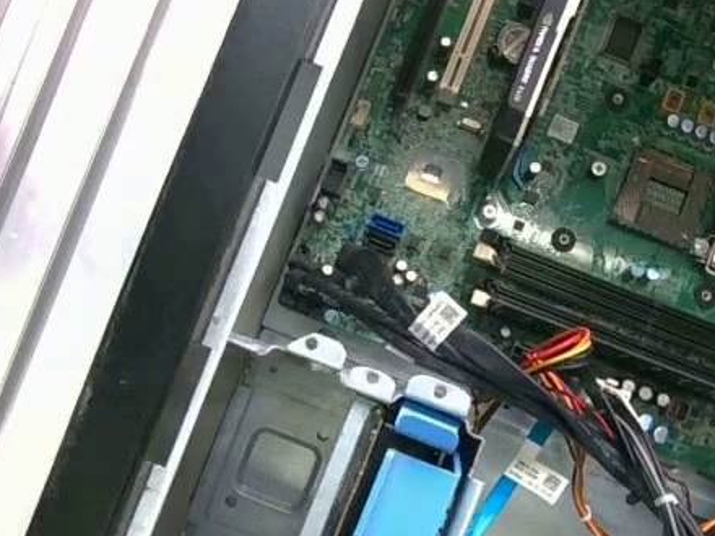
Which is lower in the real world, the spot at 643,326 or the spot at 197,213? The spot at 643,326 is lower.
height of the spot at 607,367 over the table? It's 0.020 m up.
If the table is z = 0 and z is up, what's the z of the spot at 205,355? It's 0.168 m up.
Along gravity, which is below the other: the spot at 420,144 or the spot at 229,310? It's the spot at 420,144.
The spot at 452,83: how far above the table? It's 0.027 m up.
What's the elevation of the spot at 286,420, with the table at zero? It's 0.000 m up.
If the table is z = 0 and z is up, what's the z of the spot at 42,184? Its height is 0.000 m.
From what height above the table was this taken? It's 0.328 m up.
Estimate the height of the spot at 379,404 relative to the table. Its height is 0.154 m.
